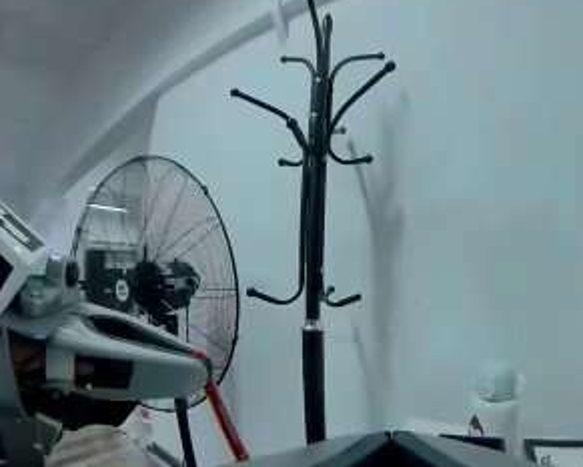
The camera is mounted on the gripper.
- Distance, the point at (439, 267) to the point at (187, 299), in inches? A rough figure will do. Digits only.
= 28
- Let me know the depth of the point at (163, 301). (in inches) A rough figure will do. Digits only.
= 36
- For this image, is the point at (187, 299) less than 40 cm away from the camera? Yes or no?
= no
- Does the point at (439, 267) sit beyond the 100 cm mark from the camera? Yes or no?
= no
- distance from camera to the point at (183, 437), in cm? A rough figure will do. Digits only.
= 92
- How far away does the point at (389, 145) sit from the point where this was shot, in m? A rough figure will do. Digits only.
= 0.79
